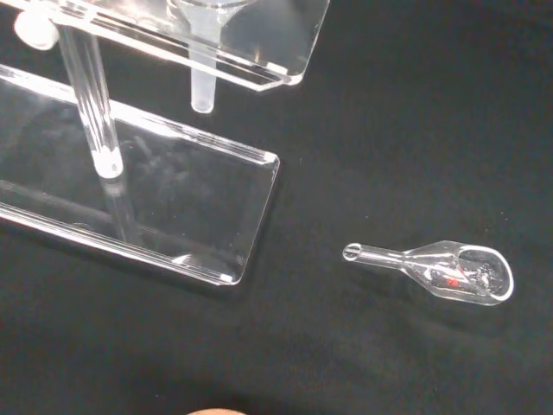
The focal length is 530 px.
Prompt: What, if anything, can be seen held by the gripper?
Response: Nothing is visibly held

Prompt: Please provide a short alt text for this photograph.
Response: A transparent plastic stand and a clear glass vessel lying on its side are seen from above.

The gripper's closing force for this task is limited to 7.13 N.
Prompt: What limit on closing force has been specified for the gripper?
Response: The closing force is limited to 7.13 N.

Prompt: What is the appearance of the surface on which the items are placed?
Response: A plain black surface

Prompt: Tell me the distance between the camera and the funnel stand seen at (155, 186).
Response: 33.6 centimetres

